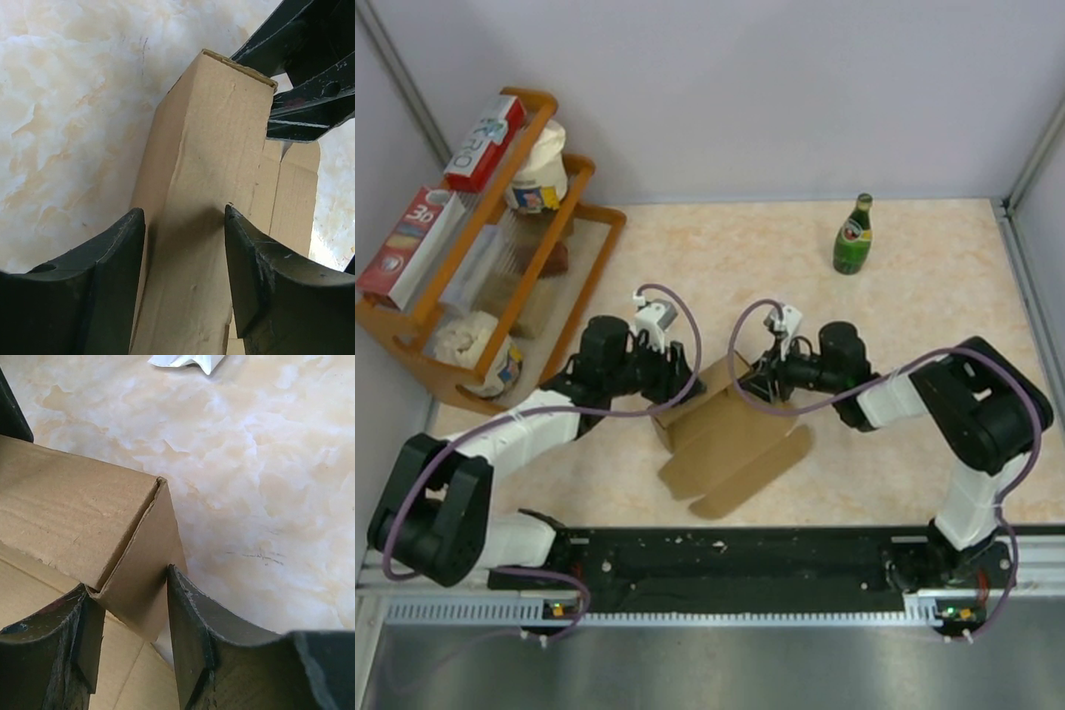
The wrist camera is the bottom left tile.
Query: Does the paper box at (x=49, y=503) lie left or right of the jaws?
(a) right
(b) left
Result: (b)
